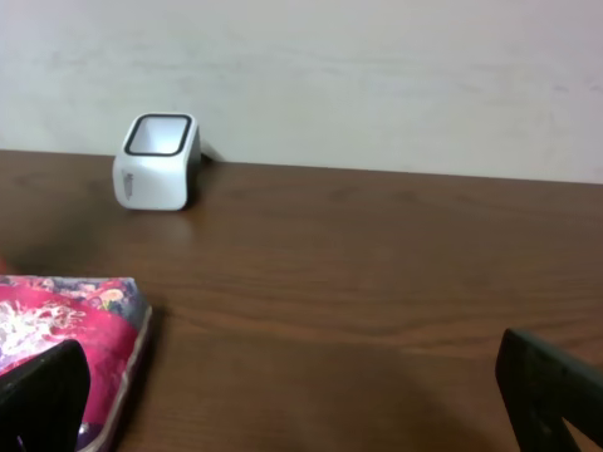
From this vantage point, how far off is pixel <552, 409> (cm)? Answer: Roughly 8.2 cm
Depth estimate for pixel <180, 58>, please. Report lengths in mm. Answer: Roughly 555 mm
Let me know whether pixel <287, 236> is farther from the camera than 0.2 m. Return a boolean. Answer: True
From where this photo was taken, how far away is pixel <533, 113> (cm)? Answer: Roughly 56.0 cm
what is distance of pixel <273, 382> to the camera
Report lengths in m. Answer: Roughly 0.288 m
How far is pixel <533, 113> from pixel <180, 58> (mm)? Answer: Roughly 487 mm
